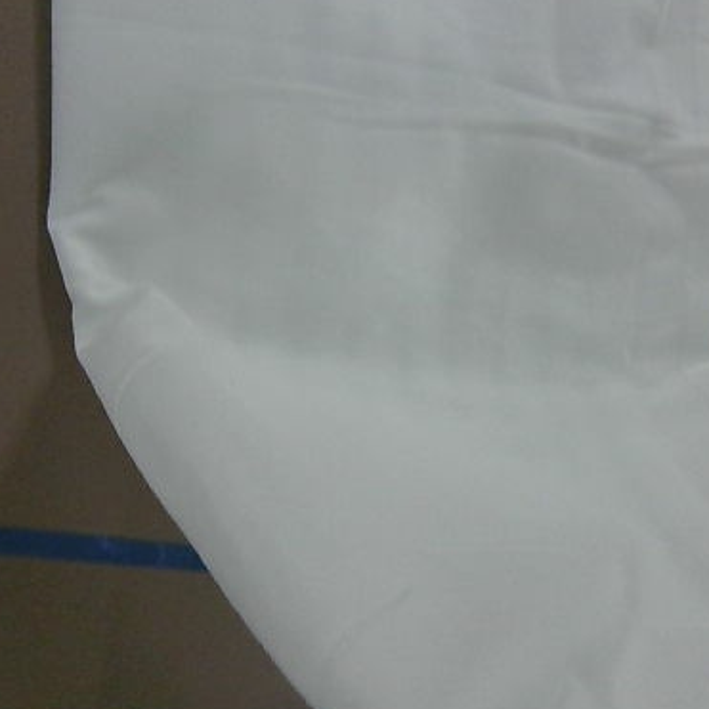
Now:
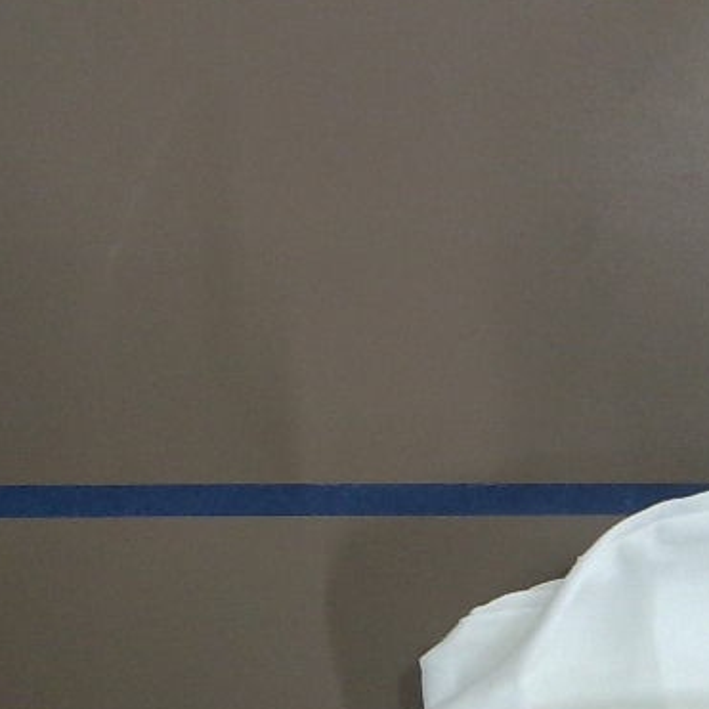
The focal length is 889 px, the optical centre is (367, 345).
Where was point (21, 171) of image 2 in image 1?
out of view
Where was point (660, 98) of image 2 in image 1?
out of view
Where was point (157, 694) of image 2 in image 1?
out of view
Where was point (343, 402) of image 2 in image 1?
out of view
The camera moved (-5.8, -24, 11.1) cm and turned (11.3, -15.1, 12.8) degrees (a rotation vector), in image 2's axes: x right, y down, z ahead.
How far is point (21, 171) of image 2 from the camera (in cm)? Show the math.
Same point in image 1: out of view, so can't triangulate
Estimated depth ≈ 30.3 cm
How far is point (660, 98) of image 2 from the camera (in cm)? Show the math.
Same point in image 1: out of view, so can't triangulate
Estimated depth ≈ 31.6 cm
